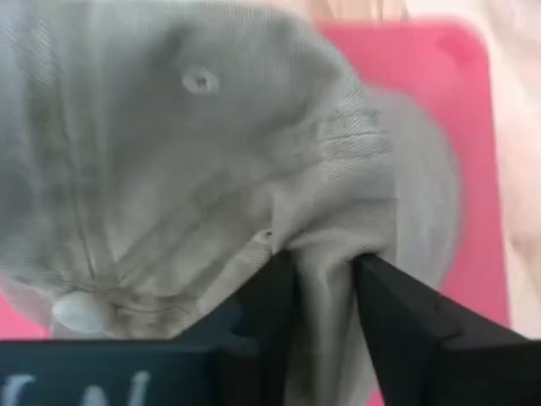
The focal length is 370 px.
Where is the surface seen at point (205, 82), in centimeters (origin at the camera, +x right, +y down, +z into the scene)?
(-2.1, -3.9, 11.9)

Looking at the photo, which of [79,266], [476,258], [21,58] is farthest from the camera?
[476,258]

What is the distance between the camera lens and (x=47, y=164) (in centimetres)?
12.1

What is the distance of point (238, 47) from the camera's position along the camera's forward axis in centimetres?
11.1

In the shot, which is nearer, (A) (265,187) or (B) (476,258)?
(A) (265,187)

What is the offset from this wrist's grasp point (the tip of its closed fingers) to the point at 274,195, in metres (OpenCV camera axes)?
(-0.015, -0.022, 0.010)

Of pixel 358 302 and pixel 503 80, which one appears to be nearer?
pixel 358 302

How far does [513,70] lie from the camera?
222 millimetres

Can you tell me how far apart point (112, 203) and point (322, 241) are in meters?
0.077

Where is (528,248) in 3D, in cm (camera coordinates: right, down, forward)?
(15.6, 2.8, 21.0)

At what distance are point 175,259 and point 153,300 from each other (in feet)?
0.055

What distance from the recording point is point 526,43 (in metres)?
0.223

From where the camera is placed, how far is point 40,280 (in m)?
0.130

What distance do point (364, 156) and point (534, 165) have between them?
0.179 meters

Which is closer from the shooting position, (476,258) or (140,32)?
(140,32)

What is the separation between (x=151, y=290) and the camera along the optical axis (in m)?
0.133

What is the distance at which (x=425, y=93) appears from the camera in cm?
22.0

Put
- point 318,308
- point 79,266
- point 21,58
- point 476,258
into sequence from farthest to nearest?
1. point 476,258
2. point 79,266
3. point 21,58
4. point 318,308

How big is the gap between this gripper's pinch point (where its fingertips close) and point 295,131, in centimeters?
4.4

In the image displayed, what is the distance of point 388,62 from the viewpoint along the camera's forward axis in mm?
225

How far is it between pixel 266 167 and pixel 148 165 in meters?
0.042

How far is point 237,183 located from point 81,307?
69 millimetres

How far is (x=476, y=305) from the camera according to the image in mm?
206

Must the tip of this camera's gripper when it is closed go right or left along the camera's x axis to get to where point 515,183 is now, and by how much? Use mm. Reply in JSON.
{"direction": "right", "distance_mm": 134}

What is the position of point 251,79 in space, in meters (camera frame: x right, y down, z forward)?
(-0.006, -0.038, 0.114)

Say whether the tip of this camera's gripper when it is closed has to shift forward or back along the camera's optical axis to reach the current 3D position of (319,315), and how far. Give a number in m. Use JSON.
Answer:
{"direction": "back", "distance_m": 0.019}

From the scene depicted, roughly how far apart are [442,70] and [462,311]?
20.2 centimetres
